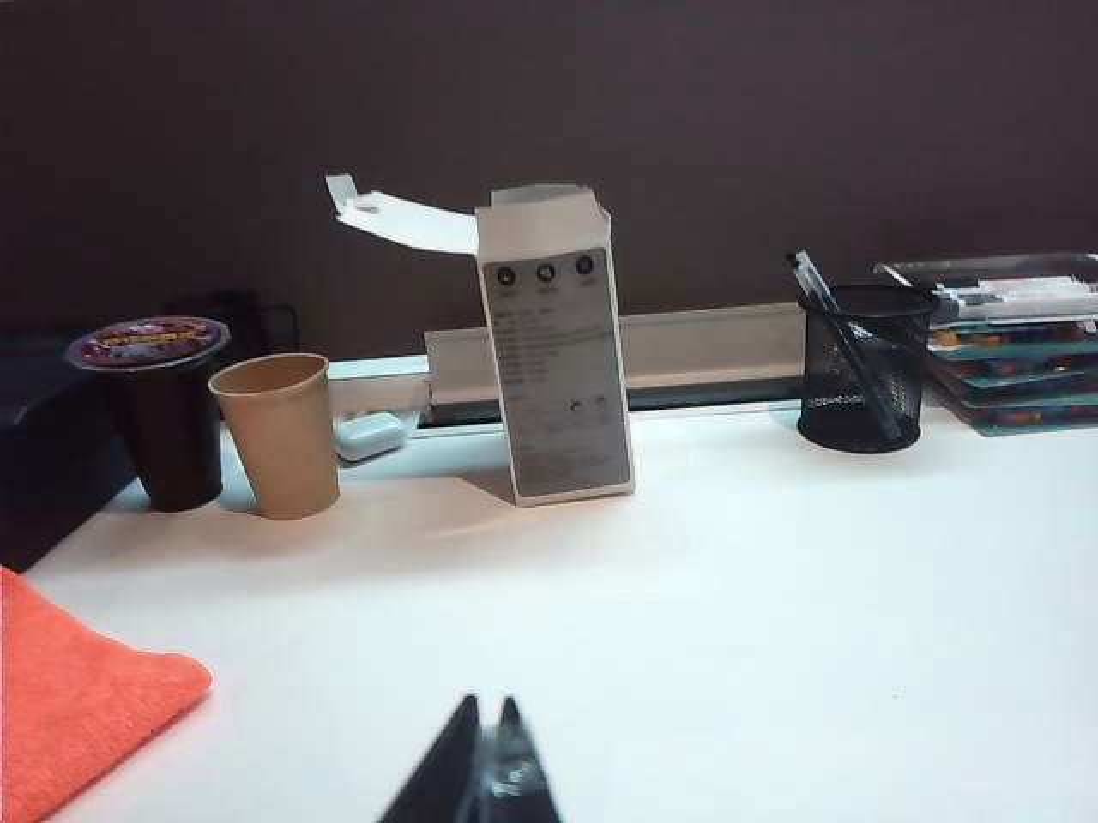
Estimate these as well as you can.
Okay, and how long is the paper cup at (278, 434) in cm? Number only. 11.2
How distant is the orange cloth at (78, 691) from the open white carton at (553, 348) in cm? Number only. 29.4
